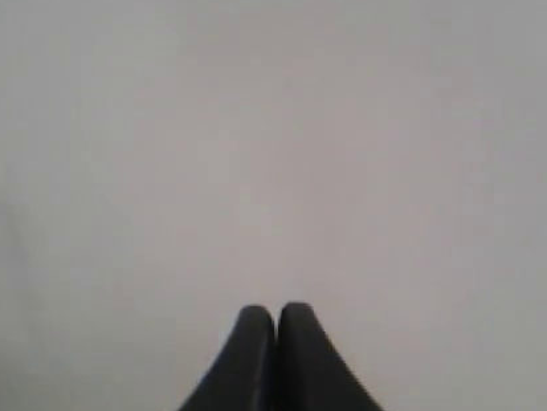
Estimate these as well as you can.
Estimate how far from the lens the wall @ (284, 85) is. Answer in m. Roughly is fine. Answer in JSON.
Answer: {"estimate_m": 0.62}
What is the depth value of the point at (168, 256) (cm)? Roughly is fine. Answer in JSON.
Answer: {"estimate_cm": 68}
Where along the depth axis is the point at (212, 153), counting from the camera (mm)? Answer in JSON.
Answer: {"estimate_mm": 647}
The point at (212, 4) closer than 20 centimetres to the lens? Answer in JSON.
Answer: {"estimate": false}
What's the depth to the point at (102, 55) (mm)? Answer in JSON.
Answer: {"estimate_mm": 633}
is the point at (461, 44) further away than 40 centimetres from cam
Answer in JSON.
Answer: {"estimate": true}
